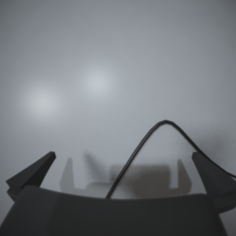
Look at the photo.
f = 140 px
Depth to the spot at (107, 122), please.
13.9 centimeters

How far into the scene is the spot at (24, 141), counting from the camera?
13.6 centimeters

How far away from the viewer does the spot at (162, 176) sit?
13.8 centimeters

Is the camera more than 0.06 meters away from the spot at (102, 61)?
yes

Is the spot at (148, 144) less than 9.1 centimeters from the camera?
no

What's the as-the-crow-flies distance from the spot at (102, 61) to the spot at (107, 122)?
6.7 centimeters

